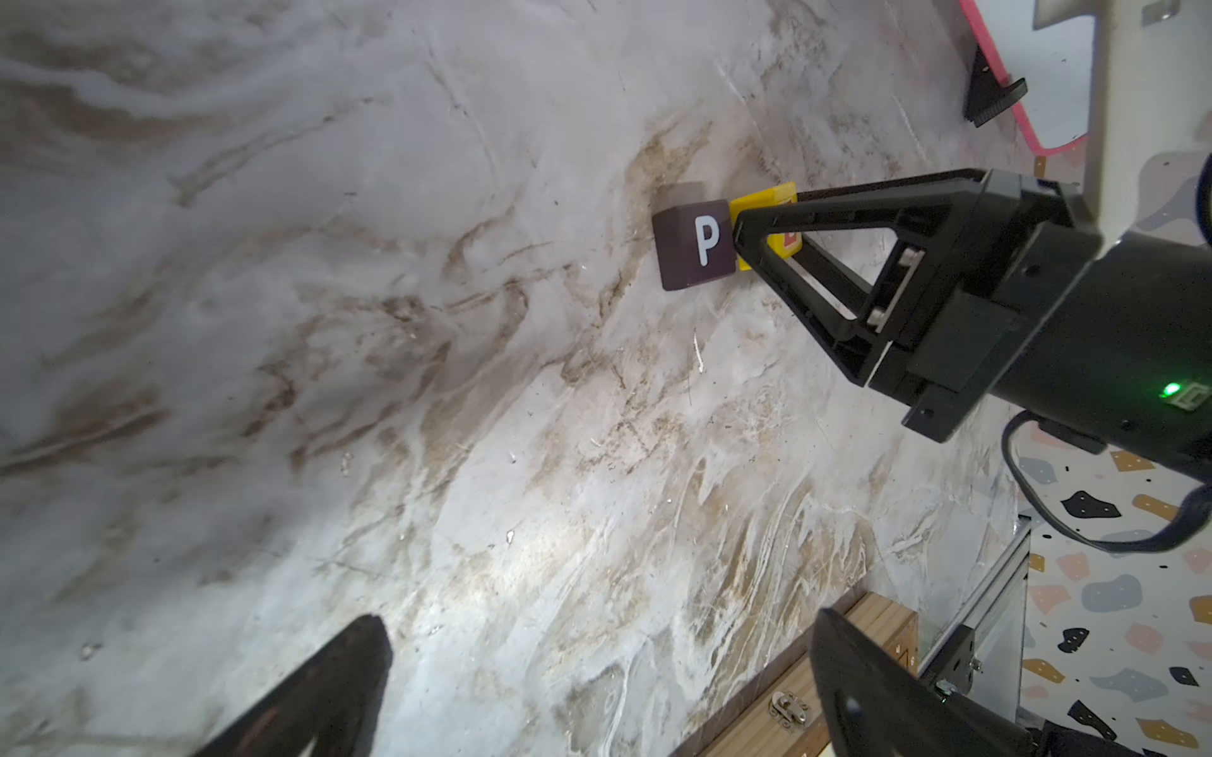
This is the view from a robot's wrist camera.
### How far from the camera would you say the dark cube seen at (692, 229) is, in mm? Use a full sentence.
From where the picture was taken, the dark cube seen at (692, 229) is about 166 mm away.

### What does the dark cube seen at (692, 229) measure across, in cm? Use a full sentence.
The real width of the dark cube seen at (692, 229) is roughly 3.3 cm.

